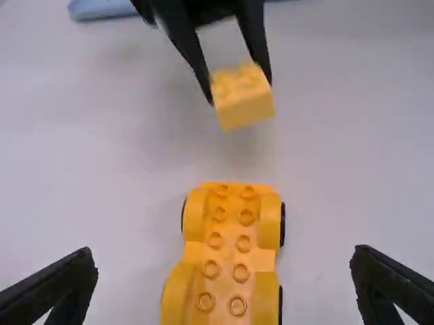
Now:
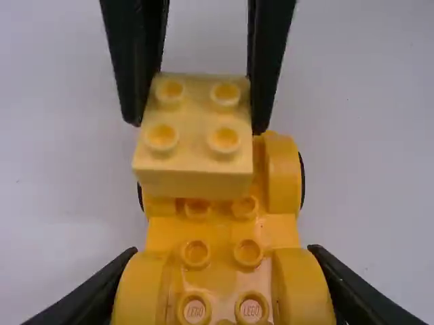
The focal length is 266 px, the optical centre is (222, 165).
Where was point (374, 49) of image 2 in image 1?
[347, 105]
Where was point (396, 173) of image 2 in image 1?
[351, 215]
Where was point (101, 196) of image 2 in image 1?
[150, 239]
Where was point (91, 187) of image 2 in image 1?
[143, 233]
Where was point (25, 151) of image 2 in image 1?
[98, 209]
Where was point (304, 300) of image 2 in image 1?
[266, 307]
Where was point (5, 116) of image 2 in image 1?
[82, 183]
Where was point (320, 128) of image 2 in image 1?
[298, 181]
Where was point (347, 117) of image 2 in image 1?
[320, 170]
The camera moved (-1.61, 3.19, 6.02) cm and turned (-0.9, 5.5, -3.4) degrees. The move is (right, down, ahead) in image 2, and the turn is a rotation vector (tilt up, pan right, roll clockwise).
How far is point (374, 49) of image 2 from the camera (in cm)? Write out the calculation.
Match in image 1: (347, 105)
Lens distortion: small
Without the rotation = (347, 105) rotated by (0.9, -5.5, 3.4) degrees = (321, 110)
Disparity in y = 110 - 49 = 61 px
Pixels from centre = 110 - 165 = -55 px
Depth = (focal length * move down - pixels from centre * move ahead) / disparity = (266 * 3.19 - (-55) * 6.02) / 61 = (848.54 - (-331.1)) / 61 = 1179.64 / 61 = 19.3 cm
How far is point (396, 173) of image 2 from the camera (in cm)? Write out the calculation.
Match in image 1: (351, 215)
Lens distortion: small
Without the rotation = (351, 215) rotated by (0.9, -5.5, 3.4) degrees = (318, 215)
Disparity in x = 318 - 396 = -78 px
Pixels from centre = 318 - 222 = 96 px
Depth = (focal length * move right - pixels from centre * move ahead) / disparity = (266 * (-1.61) - 96 * 6.02) / (-78) = (-428.26 - 577.92) / (-78) = -1006.18 / (-78) = 12.9 cm
